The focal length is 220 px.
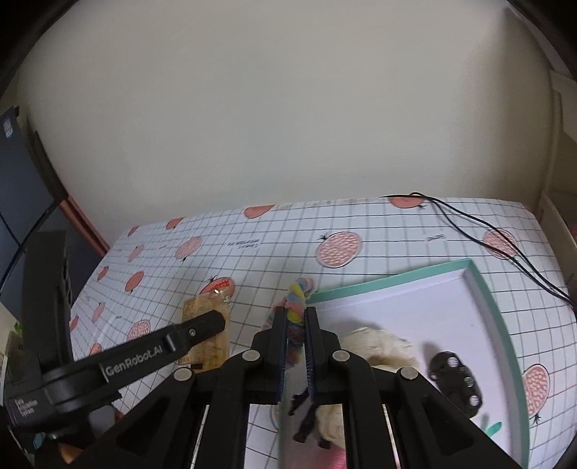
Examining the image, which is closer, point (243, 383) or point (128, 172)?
point (243, 383)

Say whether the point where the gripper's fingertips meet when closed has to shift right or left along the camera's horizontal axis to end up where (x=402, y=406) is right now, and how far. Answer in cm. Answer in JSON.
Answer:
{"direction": "right", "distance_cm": 3.3}

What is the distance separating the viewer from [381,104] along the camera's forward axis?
0.280m

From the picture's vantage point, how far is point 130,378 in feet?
0.224

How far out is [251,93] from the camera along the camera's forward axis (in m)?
0.323

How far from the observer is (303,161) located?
15.74 inches

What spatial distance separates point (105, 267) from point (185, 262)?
1.539 feet

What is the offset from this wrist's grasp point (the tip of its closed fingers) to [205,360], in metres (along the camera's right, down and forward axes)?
(-0.070, 0.047, 0.022)

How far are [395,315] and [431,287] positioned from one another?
0.058 metres

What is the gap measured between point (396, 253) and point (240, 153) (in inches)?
13.98

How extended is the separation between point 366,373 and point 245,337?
0.224 m

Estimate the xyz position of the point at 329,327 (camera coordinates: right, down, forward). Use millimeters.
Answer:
(41, 81, 236)

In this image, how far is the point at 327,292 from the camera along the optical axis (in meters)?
0.238

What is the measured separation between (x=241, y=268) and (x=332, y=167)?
0.810 ft

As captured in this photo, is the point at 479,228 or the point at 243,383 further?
the point at 479,228

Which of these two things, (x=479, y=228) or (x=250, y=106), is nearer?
(x=479, y=228)

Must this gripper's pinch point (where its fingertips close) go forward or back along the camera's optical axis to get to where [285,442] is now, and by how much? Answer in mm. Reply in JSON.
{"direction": "forward", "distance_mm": 24}

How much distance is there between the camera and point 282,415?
170 millimetres

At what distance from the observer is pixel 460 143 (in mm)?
270

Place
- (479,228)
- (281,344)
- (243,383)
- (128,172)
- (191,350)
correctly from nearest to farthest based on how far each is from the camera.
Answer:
(243,383)
(281,344)
(191,350)
(479,228)
(128,172)

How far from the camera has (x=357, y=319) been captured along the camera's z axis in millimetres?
231

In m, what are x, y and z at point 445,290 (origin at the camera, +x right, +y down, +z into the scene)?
(0.180, 0.042, 0.214)

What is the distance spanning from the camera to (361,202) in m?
0.370

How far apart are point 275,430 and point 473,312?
0.248 metres

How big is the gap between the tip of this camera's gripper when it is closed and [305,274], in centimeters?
17.6

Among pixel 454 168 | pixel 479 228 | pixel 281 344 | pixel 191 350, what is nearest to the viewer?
pixel 281 344

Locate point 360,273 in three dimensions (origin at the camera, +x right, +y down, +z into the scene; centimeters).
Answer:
(8.8, 2.5, 27.7)
